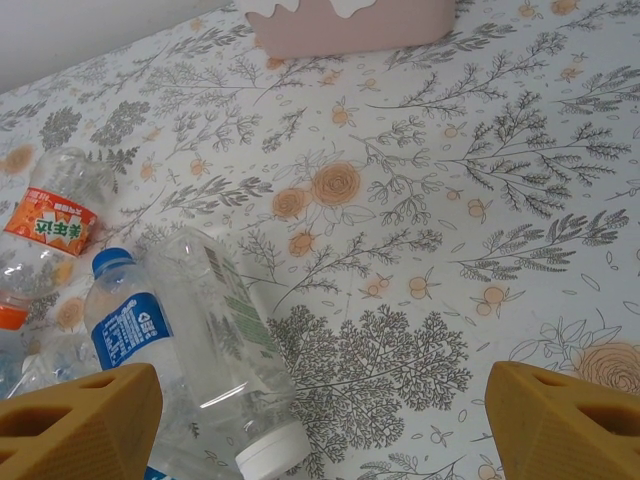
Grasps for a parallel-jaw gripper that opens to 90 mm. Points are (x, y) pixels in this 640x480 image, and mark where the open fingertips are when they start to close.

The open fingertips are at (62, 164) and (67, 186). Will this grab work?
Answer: Yes

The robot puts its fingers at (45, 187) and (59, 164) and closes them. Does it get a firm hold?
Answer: Yes

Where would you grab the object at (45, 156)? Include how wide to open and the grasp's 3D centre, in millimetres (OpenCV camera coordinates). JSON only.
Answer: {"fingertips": [[45, 188], [59, 163]], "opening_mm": 29, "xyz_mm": [-272, -64, 395]}

